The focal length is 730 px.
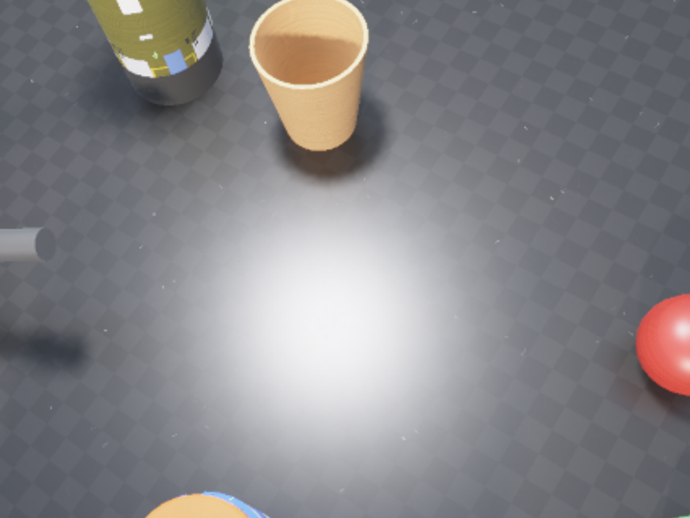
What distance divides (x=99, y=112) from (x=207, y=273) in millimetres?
196

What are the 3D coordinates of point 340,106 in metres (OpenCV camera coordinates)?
(-0.004, -0.116, 0.561)

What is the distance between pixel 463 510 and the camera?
0.495 meters

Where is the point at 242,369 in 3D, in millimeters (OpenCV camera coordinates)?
(-77, 84, 546)

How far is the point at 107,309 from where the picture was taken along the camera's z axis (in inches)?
22.57

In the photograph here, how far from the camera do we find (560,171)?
597 mm

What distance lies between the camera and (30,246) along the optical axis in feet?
1.511

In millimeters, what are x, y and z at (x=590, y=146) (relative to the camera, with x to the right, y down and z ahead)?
(196, -90, 604)

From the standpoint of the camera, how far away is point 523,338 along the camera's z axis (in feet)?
1.779

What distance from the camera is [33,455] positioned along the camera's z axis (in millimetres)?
528

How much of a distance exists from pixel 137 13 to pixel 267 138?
0.145m

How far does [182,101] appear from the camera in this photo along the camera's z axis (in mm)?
648

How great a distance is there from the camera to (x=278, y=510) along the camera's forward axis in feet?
1.647

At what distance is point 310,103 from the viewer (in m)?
0.543
